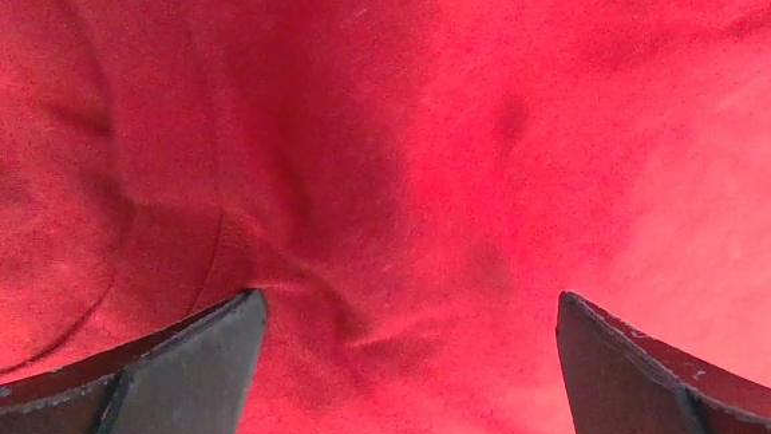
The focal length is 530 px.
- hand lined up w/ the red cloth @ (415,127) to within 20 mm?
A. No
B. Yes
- A.
